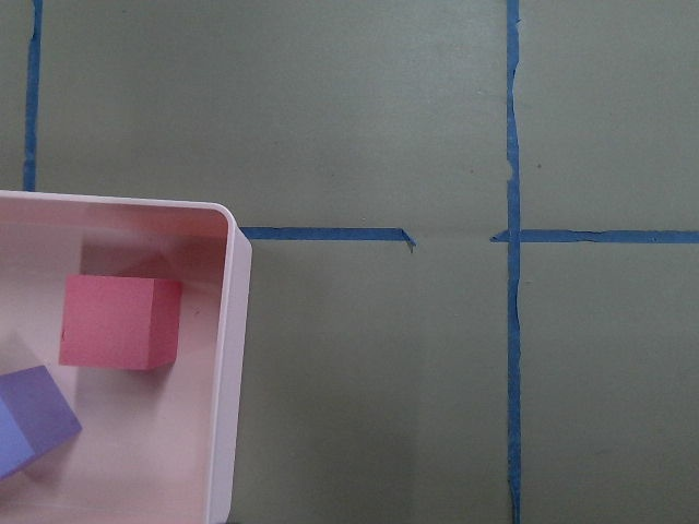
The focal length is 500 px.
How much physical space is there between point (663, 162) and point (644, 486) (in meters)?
0.261

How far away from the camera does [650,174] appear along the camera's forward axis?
0.414m

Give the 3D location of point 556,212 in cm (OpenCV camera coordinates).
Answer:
(16.8, -3.9, 41.2)

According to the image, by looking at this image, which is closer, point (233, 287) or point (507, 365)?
point (233, 287)

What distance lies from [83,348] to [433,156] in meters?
0.298

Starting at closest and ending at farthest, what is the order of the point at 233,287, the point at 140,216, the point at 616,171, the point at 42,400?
the point at 233,287, the point at 140,216, the point at 42,400, the point at 616,171

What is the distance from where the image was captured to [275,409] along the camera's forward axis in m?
0.403

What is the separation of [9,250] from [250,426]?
0.796 feet

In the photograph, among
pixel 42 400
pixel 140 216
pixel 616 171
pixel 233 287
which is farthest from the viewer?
pixel 616 171

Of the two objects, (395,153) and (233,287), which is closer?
(233,287)

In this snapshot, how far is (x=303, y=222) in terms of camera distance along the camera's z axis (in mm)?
413

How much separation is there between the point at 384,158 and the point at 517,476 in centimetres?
27.5

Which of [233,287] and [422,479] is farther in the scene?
[422,479]

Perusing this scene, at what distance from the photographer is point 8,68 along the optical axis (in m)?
0.423

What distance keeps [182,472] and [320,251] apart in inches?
8.08

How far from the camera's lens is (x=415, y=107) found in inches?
16.49

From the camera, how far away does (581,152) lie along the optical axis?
415mm

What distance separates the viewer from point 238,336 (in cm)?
37.2

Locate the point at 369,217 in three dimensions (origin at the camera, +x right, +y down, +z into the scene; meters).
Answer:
(0.015, -0.035, 0.413)

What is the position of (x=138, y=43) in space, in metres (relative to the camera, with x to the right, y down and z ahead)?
(-0.179, -0.183, 0.424)

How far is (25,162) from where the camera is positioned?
41.7cm

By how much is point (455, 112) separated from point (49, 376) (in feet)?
1.285

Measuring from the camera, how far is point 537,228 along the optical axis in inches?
16.19
